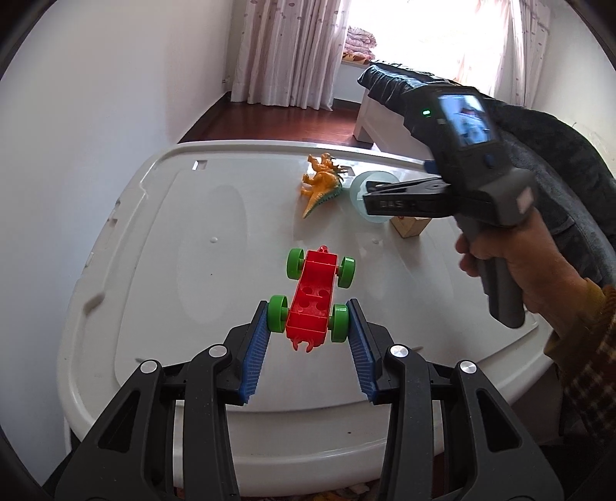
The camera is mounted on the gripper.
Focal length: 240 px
What is the distance between the camera and the white lid at pixel <153, 215>? In centimeters, please. Use a full sentence.

Measured from the camera, the white lid at pixel <153, 215> is 23.3 centimetres away.

How far is the white lid at pixel <153, 215> away from the red toy car at pixel <314, 296>? In centimeters, please. Use a full sentence.

The actual distance between the white lid at pixel <153, 215> and the red toy car at pixel <314, 296> is close to 22.6 centimetres.

For the log: distance between pixel <344, 49> and pixel <402, 330>? In centimeters, please. Use a full sentence.

In the real scene, pixel <344, 49> and pixel <402, 330> are separated by 205.7 centimetres, point to point.

Depth ordering question: pixel <310, 338> in front of pixel <252, 212> relative to the camera? Yes or no?

yes

